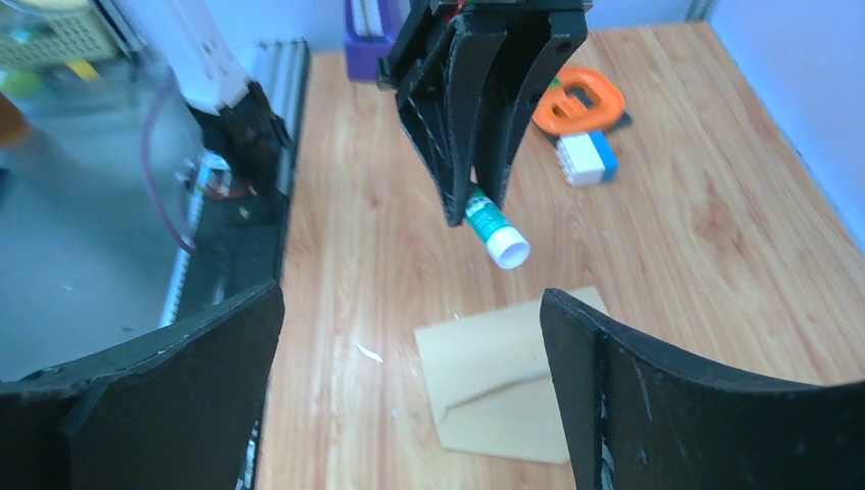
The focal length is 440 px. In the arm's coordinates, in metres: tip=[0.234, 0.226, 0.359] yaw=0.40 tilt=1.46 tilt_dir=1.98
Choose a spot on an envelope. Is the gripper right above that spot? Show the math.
Envelope: pixel (491, 392)
Going straight down, the gripper lands at: (436, 449)
Offset right in the image ≈ 0.058 m
Offset up in the image ≈ 0.054 m
Image right, in the arm's axes = (cos(yaw), sin(yaw)) = (cos(0.40), sin(0.40)) = (0.921, 0.389)
Image up, in the arm's axes = (-sin(yaw), cos(yaw)) = (-0.389, 0.921)
Move = offset right × image right + offset up × image up = 0.058 × (0.921, 0.389) + 0.054 × (-0.389, 0.921) = (0.032, 0.072) m
Target = tip + move = (0.234, 0.226) + (0.032, 0.072) = (0.266, 0.298) m
Length of the move = √(0.032² + 0.072²) = 0.079 m
Lined up (within 0.02 m)? 0.079 ≥ 0.02, so no
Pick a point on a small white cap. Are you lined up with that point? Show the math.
Small white cap: pixel (509, 249)
Going straight down, the gripper lands at: (436, 449)
Offset right in the image ≈ 0.045 m
Offset up in the image ≈ 0.054 m
Image right, in the arm's axes = (cos(yaw), sin(yaw)) = (cos(0.40), sin(0.40)) = (0.921, 0.389)
Image up, in the arm's axes = (-sin(yaw), cos(yaw)) = (-0.389, 0.921)
Move = offset right × image right + offset up × image up = 0.045 × (0.921, 0.389) + 0.054 × (-0.389, 0.921) = (0.020, 0.067) m
Target = tip + move = (0.234, 0.226) + (0.020, 0.067) = (0.254, 0.293) m
Length of the move = √(0.020² + 0.067²) = 0.070 m
Lined up (within 0.02 m)? 0.070 ≥ 0.02, so no
